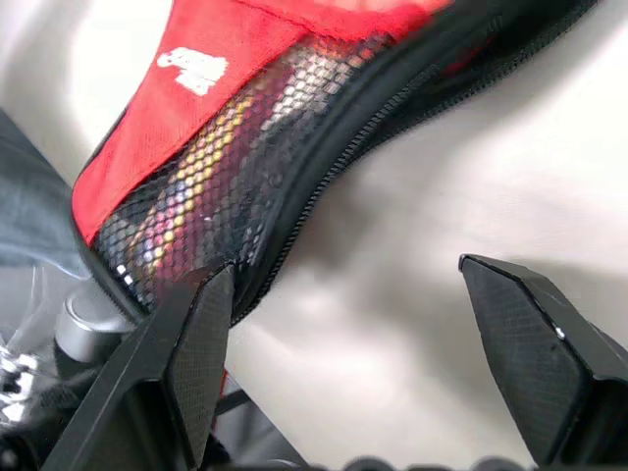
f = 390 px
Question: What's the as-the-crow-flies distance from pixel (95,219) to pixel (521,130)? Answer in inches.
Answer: 6.0 inches

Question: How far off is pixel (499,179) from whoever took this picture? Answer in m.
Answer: 0.122 meters

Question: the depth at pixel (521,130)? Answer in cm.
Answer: 12.0 centimeters

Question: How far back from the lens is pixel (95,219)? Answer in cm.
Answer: 14.5 centimeters

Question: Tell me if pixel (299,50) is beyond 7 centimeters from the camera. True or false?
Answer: True

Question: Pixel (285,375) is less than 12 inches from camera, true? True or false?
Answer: True

